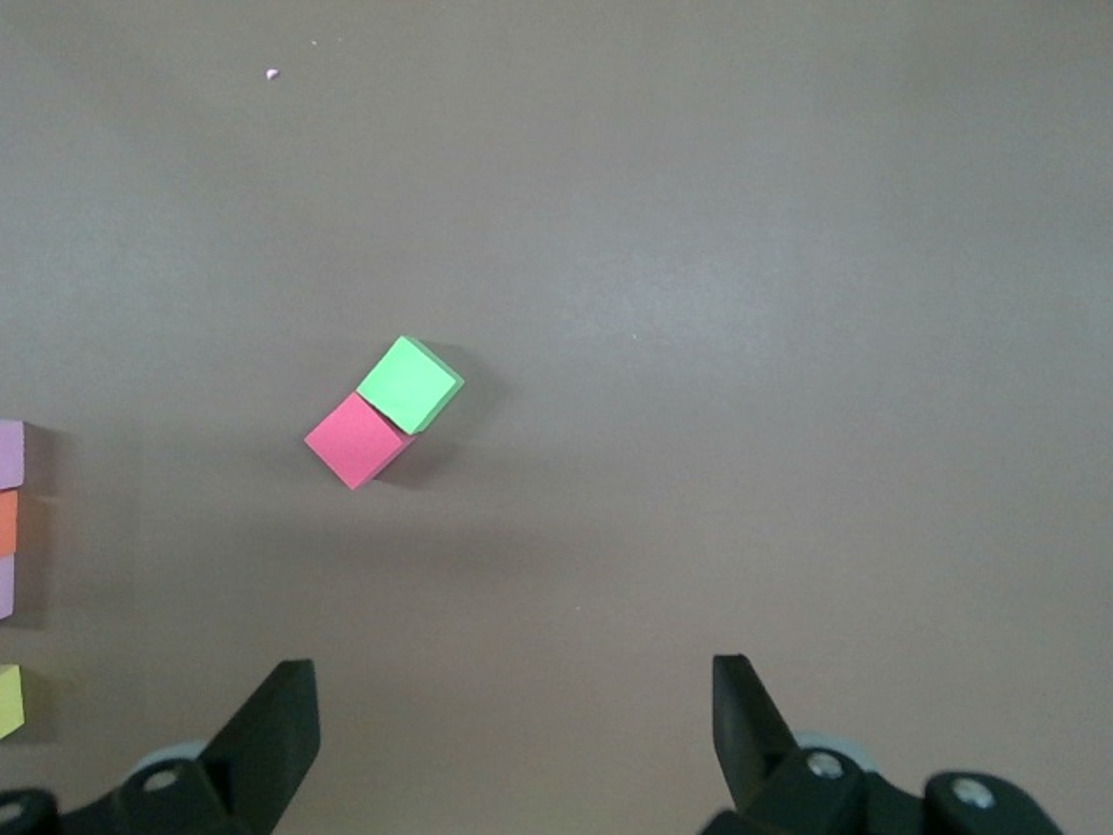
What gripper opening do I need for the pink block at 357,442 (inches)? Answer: About 2.5 in
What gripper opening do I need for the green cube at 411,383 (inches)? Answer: About 2.4 in
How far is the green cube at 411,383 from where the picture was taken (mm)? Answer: About 550 mm
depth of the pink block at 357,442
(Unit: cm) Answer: About 55.5 cm
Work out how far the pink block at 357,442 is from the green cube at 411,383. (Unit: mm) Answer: About 67 mm
